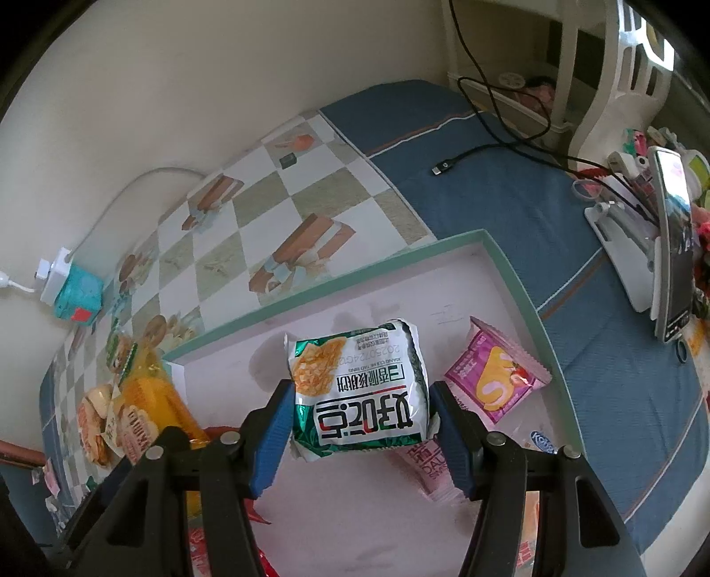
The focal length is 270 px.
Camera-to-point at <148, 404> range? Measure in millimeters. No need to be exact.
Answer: 111 mm
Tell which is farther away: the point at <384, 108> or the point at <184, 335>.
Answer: the point at <384, 108>
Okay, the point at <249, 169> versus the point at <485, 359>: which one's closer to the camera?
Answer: the point at <485, 359>
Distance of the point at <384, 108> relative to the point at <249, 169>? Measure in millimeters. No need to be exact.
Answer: 200 mm
